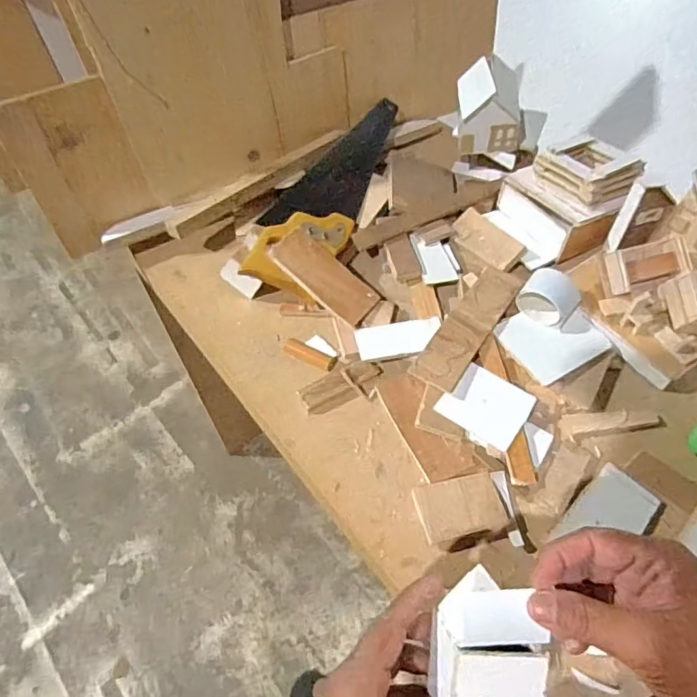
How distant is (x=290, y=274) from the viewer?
59.3 cm

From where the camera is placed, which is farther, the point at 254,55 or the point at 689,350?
the point at 254,55

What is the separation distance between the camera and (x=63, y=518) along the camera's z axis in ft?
4.493

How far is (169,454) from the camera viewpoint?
1456 mm

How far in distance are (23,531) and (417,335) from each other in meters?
1.308

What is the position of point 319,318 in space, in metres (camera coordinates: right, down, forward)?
(-0.036, -0.037, 0.630)

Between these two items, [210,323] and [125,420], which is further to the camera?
[125,420]

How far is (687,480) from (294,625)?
0.982m

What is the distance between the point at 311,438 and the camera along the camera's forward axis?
54.2 cm

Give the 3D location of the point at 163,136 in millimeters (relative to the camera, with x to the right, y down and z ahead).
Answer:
(-239, -273, 662)

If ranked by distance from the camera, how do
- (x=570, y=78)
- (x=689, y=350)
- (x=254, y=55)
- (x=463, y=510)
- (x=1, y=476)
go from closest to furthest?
(x=463, y=510) < (x=689, y=350) < (x=254, y=55) < (x=570, y=78) < (x=1, y=476)

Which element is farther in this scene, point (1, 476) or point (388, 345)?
point (1, 476)

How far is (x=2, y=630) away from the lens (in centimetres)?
121.7

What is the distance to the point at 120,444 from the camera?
58.18 inches

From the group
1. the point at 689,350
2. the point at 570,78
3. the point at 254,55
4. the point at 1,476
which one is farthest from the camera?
the point at 1,476

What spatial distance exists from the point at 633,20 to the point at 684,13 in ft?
0.270

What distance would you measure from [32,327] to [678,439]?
184.6cm

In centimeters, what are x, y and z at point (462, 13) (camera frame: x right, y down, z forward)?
(17.6, -51.8, 79.3)

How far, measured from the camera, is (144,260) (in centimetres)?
70.0

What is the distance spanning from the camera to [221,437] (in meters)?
1.416

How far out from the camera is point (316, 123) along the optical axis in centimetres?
77.4

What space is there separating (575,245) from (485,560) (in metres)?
0.411

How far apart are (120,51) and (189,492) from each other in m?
1.101
